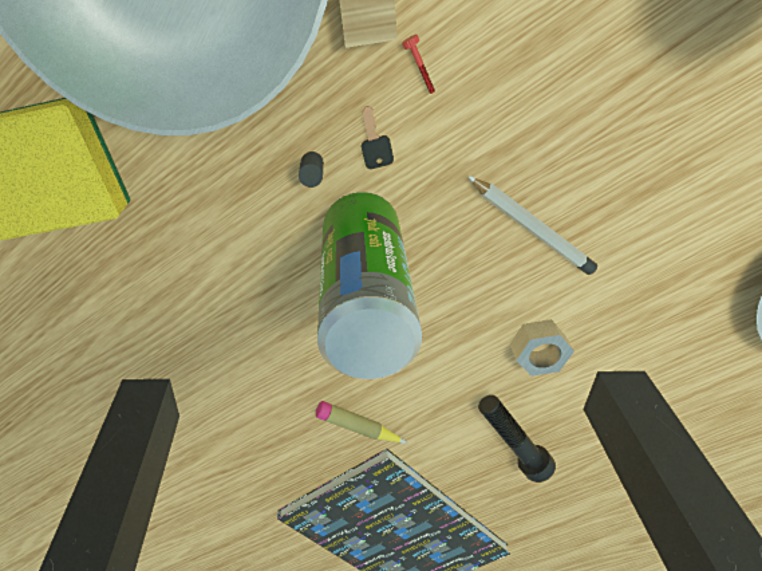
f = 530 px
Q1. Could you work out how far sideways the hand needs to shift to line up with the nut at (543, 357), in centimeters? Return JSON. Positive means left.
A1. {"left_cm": -16.2}

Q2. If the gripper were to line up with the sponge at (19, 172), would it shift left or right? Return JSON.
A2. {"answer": "left"}

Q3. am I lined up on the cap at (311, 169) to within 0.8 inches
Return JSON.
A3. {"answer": false}

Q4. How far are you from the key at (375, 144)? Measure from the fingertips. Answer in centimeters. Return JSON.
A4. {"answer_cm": 24.5}

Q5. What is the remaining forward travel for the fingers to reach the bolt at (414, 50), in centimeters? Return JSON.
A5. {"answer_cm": 24.1}

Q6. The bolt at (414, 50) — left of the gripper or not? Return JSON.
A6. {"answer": false}

